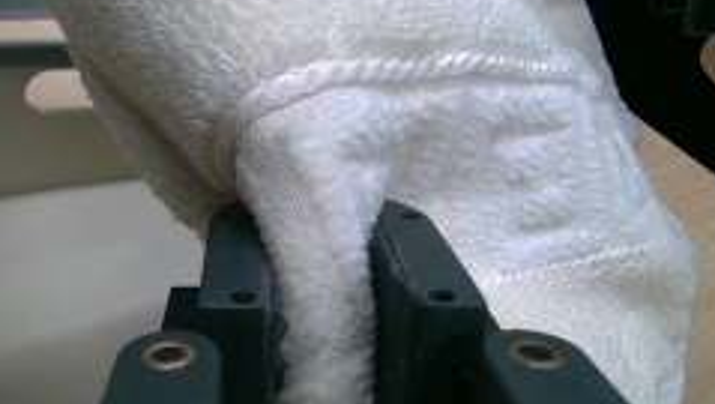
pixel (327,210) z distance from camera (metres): 0.092
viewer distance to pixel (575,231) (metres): 0.135
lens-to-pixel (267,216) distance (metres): 0.091
